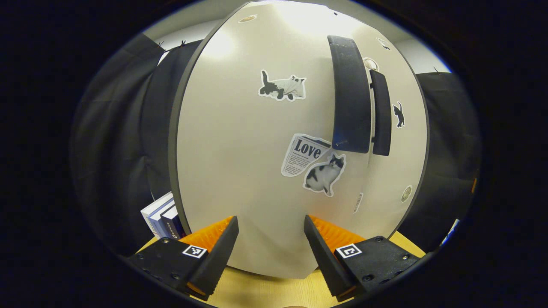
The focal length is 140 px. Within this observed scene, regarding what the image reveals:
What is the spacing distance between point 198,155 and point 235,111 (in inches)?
3.31

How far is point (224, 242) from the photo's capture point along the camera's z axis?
0.094 m

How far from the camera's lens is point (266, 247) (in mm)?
188

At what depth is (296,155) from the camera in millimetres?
161

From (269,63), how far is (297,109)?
8.4 cm

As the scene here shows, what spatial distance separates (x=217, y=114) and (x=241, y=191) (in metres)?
0.120

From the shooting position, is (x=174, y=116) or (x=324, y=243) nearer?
(x=324, y=243)

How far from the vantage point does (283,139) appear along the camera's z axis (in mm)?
159

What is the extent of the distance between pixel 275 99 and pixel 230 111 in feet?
0.187

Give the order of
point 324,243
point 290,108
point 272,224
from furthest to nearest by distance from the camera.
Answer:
point 272,224
point 290,108
point 324,243

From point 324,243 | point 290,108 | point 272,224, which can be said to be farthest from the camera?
point 272,224

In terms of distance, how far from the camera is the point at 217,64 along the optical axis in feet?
0.476

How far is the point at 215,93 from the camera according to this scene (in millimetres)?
153

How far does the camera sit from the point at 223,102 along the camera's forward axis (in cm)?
15.5

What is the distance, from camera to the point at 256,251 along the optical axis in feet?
0.625

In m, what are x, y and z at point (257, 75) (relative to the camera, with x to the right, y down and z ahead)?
(-0.020, -0.116, 0.146)

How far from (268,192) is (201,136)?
4.84 inches

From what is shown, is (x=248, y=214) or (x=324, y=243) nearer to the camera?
(x=324, y=243)

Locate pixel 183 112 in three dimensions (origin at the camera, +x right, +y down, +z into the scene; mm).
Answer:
(-131, -71, 159)

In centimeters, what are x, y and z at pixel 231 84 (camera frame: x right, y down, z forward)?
(-5.4, -10.5, 15.0)

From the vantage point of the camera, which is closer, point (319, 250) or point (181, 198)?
point (319, 250)

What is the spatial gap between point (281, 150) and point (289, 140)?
0.016m

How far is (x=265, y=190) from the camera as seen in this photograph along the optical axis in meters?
0.171
